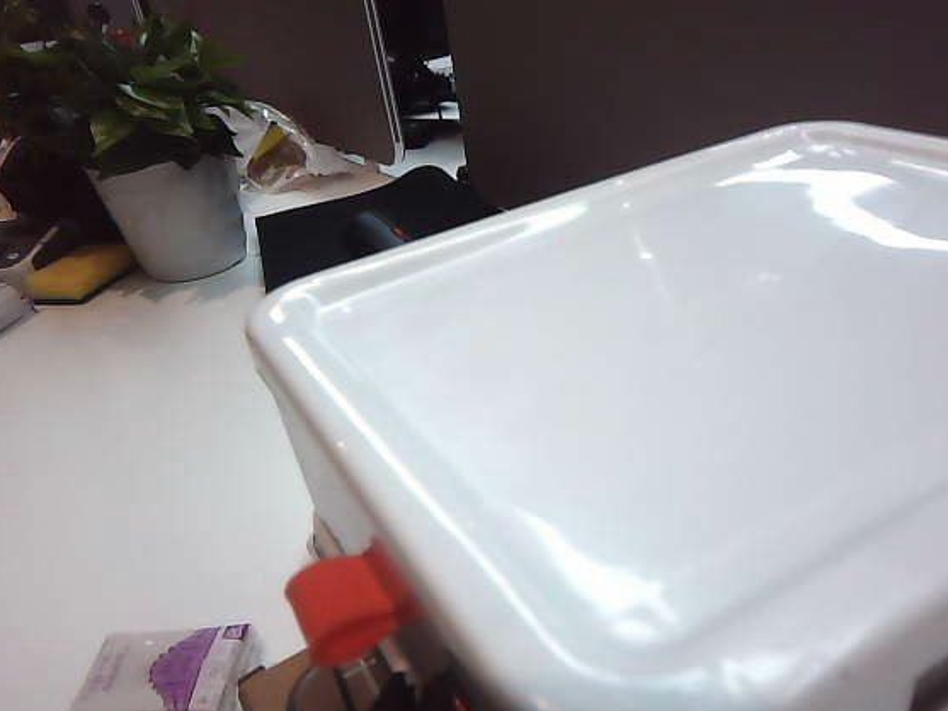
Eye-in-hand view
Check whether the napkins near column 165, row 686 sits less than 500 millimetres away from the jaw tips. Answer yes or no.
Yes

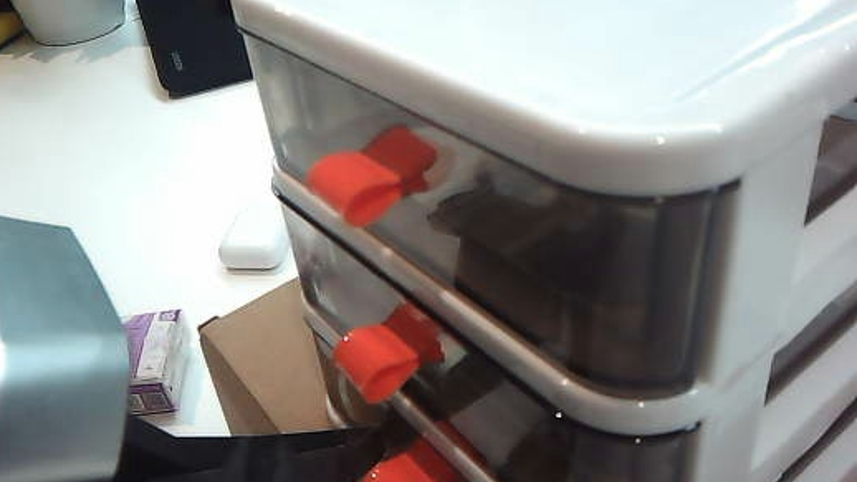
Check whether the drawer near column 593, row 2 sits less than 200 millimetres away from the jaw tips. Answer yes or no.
Yes

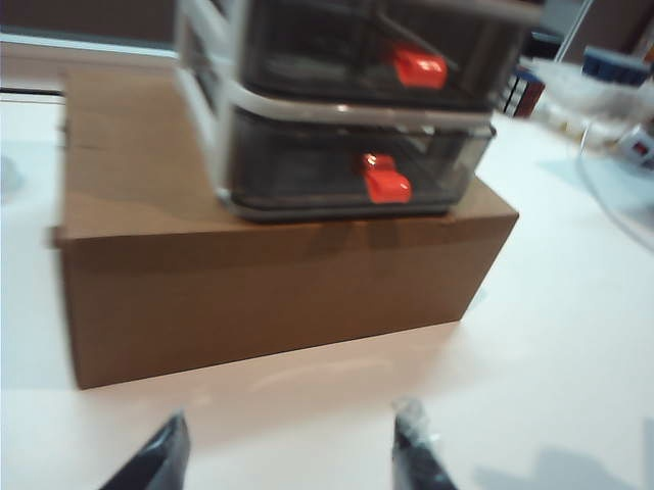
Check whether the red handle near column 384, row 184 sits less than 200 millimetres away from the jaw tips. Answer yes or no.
Yes

